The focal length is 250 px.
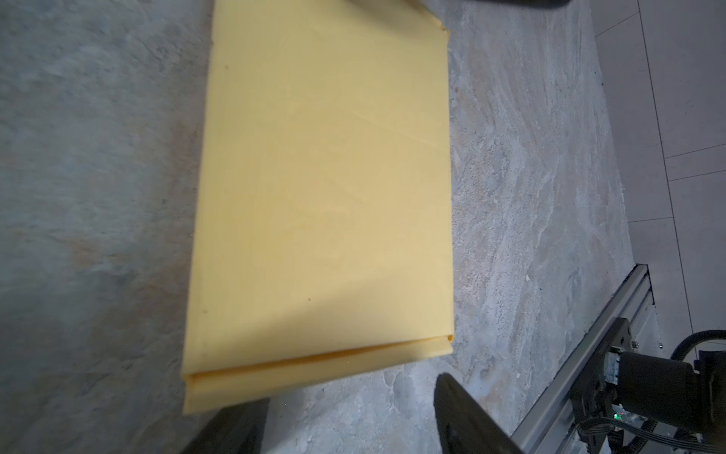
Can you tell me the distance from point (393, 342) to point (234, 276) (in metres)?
0.062

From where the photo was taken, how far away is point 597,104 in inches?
16.29

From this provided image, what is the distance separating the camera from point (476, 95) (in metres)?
0.225

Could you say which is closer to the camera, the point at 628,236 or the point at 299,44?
the point at 299,44

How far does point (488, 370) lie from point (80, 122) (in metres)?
0.269

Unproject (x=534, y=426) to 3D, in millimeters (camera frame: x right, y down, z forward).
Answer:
(165, 155, 226)

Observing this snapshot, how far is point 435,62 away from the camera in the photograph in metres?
0.125

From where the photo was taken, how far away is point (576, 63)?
1.223 feet

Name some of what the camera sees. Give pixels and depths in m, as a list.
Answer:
- box [321,197]: 0.087 m

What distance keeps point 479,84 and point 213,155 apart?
0.247m

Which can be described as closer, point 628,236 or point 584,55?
point 584,55

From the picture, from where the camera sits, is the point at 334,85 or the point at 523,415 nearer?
the point at 334,85

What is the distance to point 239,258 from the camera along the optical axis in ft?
0.235

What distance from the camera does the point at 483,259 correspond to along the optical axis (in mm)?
211

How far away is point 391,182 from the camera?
10.5 cm

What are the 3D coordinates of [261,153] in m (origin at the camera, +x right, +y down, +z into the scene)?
(-0.027, -0.025, 0.078)

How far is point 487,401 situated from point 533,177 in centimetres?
21.4

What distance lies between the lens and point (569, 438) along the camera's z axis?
258mm
